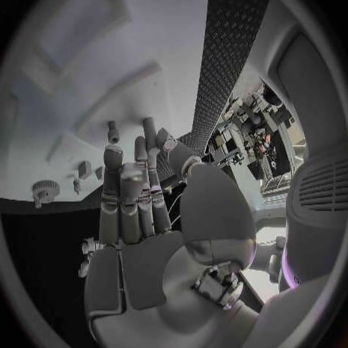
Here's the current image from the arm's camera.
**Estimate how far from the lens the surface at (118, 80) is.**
6.7 cm

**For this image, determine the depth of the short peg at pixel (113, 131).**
9.1 cm

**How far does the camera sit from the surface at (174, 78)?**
9.5 cm

